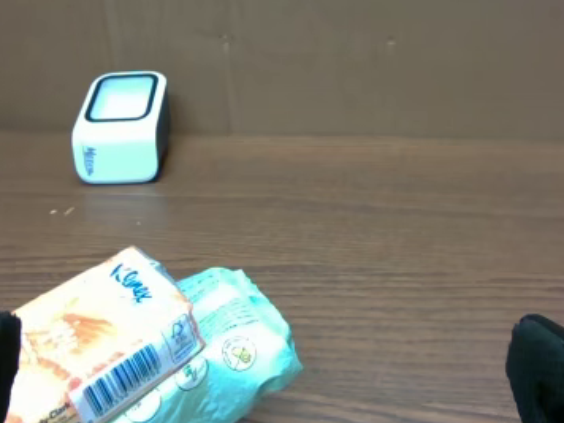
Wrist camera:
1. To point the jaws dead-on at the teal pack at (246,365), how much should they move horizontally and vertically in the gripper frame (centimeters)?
0.7 left and 7.8 down
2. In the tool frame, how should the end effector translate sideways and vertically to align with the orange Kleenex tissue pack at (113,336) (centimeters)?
5.3 left and 6.1 down
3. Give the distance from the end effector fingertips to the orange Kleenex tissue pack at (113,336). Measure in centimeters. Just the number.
10.2
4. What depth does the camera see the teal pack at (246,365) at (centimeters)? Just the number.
18.8
